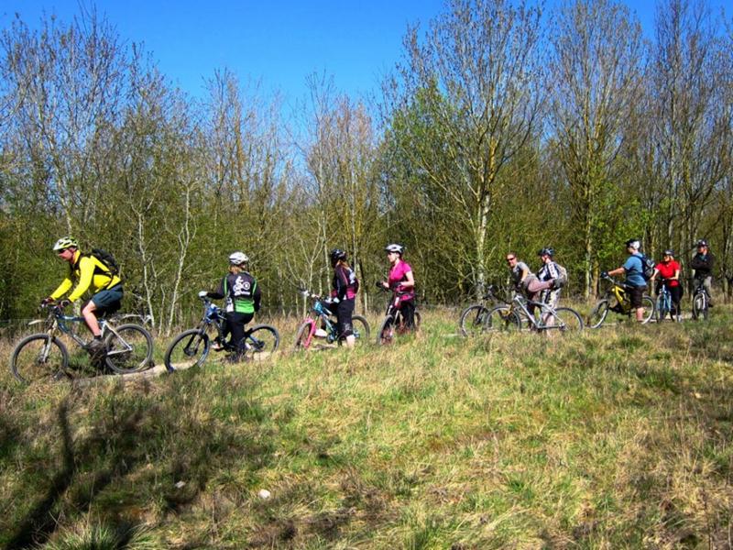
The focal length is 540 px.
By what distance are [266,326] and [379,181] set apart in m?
14.0

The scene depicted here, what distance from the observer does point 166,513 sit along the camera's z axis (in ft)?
12.1

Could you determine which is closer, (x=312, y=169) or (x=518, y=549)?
(x=518, y=549)

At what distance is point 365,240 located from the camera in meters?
22.2

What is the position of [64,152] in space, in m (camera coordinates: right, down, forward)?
(-7.67, -3.11, 13.73)

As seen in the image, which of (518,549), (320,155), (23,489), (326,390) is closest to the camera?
(518,549)

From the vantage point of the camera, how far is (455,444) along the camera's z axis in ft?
15.6

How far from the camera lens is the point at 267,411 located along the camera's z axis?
547cm

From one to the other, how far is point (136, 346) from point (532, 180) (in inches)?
642

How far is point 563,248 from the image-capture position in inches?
792

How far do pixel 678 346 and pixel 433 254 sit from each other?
1416 centimetres

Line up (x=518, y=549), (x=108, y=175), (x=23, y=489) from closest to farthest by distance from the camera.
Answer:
(x=518, y=549), (x=23, y=489), (x=108, y=175)

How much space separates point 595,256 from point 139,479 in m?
19.6

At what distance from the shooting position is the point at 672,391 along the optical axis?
5938mm

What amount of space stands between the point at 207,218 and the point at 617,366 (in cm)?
1245

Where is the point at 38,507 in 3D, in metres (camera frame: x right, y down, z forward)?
(-2.26, 1.60, 3.72)

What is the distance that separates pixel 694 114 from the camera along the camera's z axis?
68.3ft

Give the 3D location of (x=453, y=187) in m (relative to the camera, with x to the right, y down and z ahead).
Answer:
(2.81, -2.84, 17.56)

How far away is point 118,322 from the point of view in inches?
324

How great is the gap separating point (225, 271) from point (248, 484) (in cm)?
1359

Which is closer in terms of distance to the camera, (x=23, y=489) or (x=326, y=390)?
(x=23, y=489)

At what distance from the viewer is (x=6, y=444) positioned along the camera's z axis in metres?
4.61

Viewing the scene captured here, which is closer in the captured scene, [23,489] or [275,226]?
[23,489]
